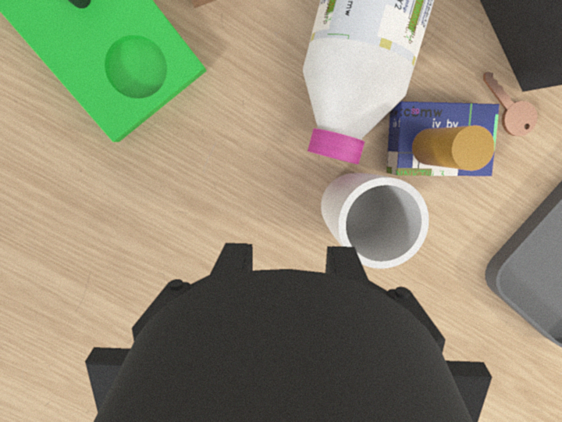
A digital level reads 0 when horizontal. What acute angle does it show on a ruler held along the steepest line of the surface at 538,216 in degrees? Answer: 89
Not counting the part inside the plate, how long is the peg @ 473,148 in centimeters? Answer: 5
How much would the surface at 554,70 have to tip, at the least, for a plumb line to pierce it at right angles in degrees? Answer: 90
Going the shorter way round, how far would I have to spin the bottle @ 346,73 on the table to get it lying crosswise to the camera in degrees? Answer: 75
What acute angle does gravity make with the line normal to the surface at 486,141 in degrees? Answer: 0
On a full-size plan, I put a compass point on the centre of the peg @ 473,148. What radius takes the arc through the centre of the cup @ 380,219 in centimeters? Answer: 6
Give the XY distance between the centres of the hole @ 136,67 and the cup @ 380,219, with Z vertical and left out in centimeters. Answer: 15
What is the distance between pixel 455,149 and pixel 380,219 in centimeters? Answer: 7
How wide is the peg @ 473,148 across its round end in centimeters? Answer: 2
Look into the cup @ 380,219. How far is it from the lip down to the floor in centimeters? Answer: 6
